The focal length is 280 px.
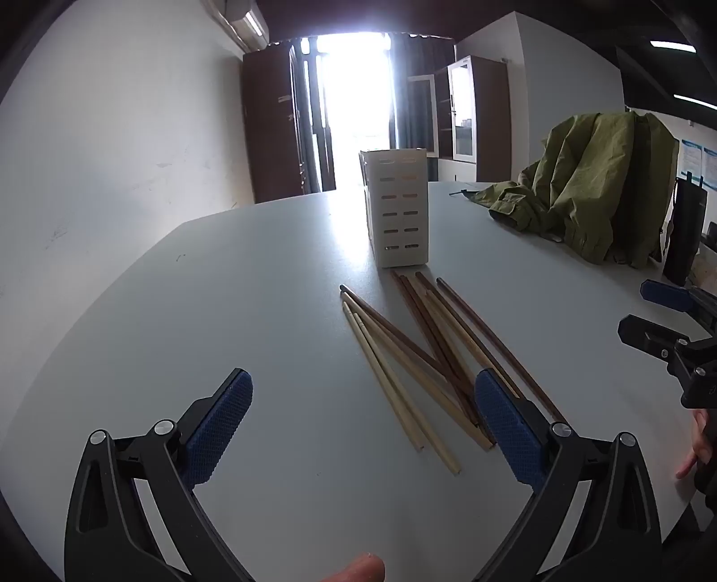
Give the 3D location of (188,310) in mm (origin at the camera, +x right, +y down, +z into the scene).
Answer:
(-250, 18, 338)

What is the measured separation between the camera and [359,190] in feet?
3.13

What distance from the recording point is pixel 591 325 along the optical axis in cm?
23.9

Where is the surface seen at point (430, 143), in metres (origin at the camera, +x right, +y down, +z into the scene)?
(0.799, -1.826, 2.843)

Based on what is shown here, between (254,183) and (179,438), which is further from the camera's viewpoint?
(254,183)

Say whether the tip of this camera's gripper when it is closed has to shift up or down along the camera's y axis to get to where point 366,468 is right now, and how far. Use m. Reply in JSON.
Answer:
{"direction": "down", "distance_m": 0.075}

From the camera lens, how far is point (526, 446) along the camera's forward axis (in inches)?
2.44

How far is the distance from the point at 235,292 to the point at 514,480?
0.39m

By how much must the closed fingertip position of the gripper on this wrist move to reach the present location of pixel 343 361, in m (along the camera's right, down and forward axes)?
(-0.018, 0.023, 0.111)

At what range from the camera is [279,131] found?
1947 millimetres

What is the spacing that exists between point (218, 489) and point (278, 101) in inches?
98.17

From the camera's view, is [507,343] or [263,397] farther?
[507,343]

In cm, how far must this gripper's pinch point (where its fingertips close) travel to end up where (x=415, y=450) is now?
8.1

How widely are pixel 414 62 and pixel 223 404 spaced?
3.69 meters

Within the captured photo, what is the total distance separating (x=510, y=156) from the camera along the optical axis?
208.0 cm

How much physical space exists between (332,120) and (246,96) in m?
1.41

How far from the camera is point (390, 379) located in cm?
21.8

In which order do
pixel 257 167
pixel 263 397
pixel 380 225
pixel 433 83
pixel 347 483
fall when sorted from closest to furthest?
1. pixel 347 483
2. pixel 263 397
3. pixel 380 225
4. pixel 257 167
5. pixel 433 83

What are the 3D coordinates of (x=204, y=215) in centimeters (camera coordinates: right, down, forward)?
(-83.4, -43.1, 122.8)

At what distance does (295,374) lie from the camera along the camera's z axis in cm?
23.0

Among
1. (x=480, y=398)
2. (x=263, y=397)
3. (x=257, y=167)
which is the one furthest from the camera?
(x=257, y=167)

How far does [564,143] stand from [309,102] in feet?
10.46

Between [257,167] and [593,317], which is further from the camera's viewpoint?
[257,167]

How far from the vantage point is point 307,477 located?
0.15 meters

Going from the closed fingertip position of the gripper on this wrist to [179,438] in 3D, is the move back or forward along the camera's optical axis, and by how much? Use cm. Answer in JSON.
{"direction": "back", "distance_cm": 7.0}

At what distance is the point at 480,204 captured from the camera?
0.70 m

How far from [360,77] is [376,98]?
14.12 inches
